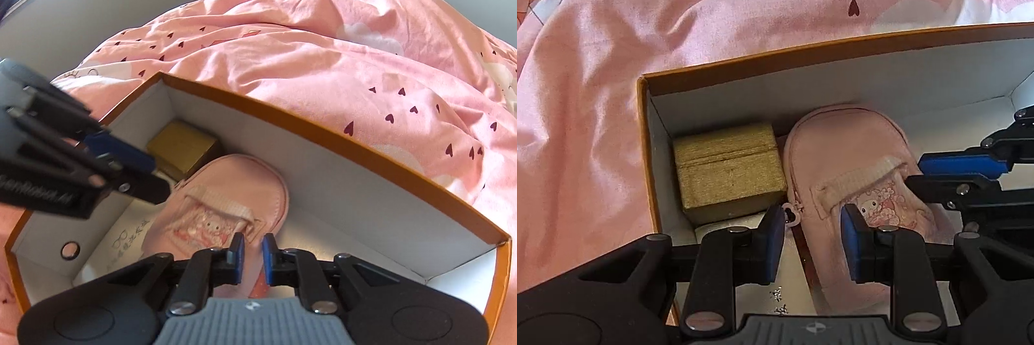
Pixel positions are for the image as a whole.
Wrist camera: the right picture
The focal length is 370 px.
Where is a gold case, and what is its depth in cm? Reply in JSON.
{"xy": [729, 168], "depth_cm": 19.4}
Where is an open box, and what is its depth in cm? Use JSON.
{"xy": [865, 43], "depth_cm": 17.5}
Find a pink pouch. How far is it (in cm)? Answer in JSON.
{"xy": [853, 151], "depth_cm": 21.3}
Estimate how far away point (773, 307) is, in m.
0.193
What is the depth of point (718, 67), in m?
0.157
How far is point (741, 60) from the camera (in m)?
0.159
